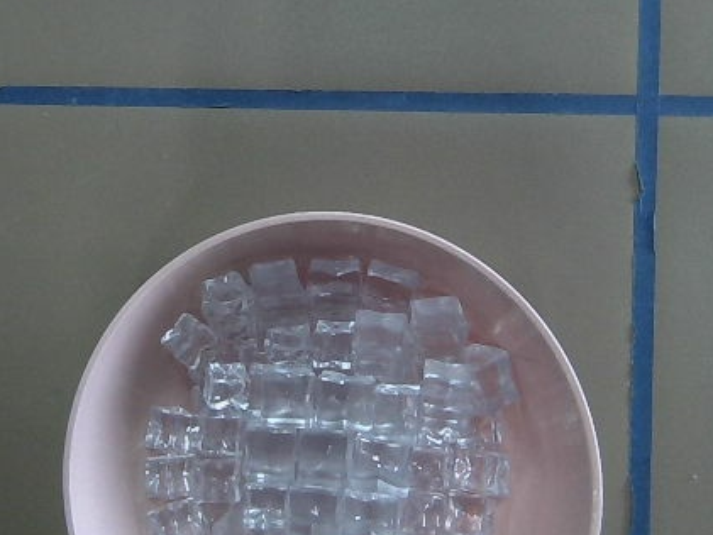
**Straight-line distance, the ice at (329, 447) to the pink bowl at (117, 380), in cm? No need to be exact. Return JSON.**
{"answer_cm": 10}

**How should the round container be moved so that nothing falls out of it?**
Keep it level

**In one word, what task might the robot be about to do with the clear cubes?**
Scooping

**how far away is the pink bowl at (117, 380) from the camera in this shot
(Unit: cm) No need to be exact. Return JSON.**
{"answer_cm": 32}

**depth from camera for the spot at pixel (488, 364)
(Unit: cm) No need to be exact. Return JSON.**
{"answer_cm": 34}

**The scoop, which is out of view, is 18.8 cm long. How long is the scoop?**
18.8 cm

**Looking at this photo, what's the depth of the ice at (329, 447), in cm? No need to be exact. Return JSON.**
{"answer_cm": 35}

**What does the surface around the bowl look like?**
It is a plain grayish surface marked with strips of blue tape.

